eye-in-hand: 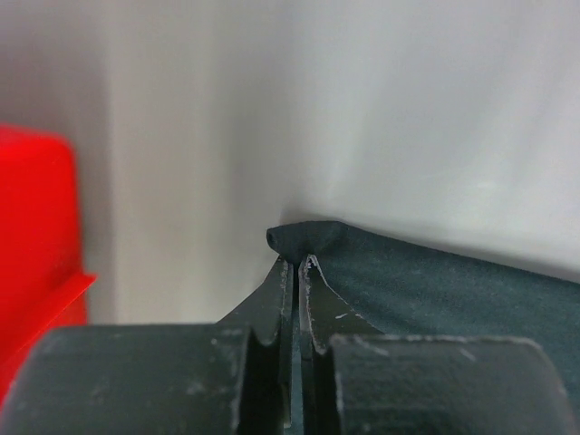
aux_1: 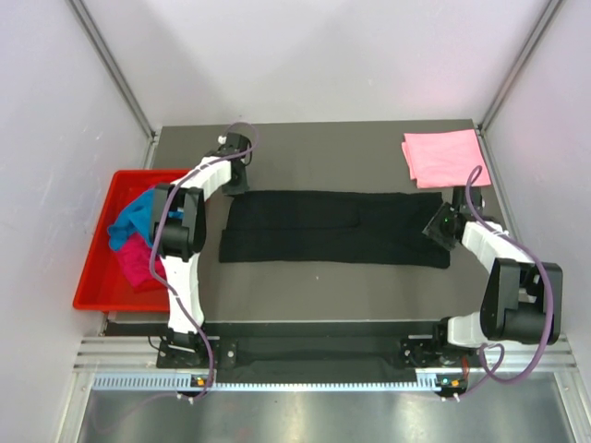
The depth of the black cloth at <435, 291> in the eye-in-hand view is 5.6 inches.
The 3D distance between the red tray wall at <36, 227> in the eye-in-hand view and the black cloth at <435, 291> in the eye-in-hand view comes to 6.0 inches.
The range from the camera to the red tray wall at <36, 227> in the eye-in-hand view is 5.0 inches.
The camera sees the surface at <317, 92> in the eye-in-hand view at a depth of 5.0 inches.
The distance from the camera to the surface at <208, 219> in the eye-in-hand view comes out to 6.0 inches.
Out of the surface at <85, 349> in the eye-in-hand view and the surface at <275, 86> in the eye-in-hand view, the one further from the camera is the surface at <275, 86> in the eye-in-hand view.
